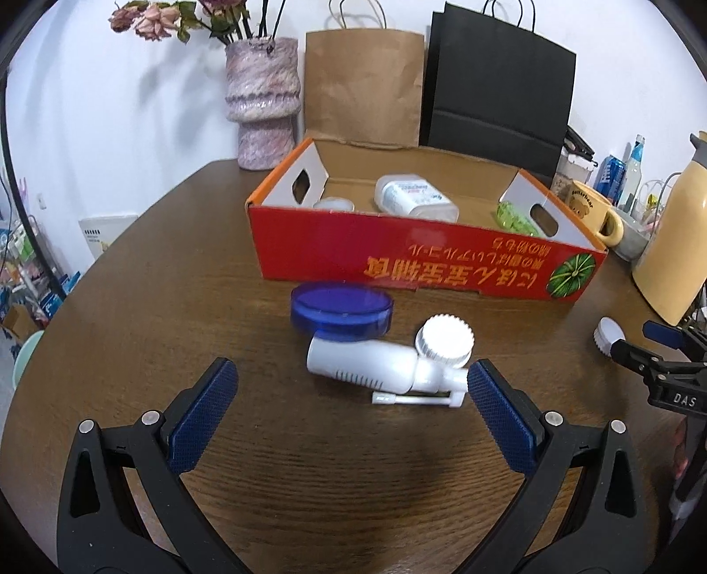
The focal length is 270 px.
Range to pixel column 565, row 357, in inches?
7in.

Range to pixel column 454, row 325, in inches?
7in.

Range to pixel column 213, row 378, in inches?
3in.

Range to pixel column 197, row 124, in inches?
18in.

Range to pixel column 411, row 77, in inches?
13in.

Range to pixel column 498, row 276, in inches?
8in.

